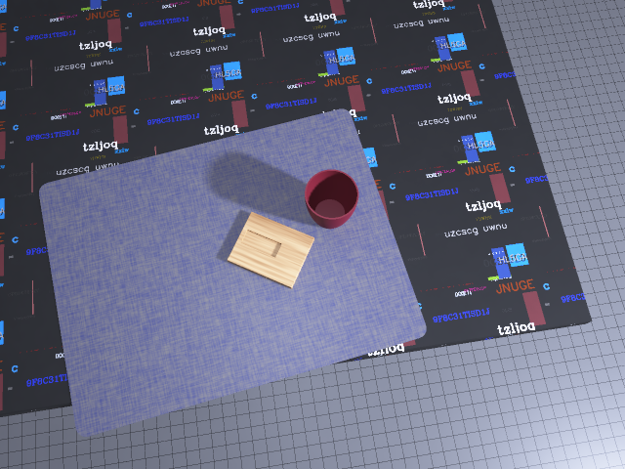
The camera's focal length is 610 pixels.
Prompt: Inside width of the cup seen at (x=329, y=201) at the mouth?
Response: approx. 8.0 centimetres

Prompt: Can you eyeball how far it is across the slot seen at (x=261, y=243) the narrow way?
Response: approx. 2.6 centimetres

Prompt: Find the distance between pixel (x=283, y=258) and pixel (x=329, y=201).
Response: approx. 12.8 centimetres

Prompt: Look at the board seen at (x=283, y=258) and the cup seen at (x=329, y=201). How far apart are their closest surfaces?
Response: approx. 2.2 centimetres

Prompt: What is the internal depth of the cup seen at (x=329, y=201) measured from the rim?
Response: approx. 8.3 centimetres

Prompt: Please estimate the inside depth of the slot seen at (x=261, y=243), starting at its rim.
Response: approx. 0.4 centimetres

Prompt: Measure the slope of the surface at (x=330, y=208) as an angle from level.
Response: approx. 0°

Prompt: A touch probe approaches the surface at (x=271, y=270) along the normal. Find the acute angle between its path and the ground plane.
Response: approx. 90°

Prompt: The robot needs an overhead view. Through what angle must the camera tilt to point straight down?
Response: approx. 19°

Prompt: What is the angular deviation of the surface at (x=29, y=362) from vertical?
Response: approx. 90°

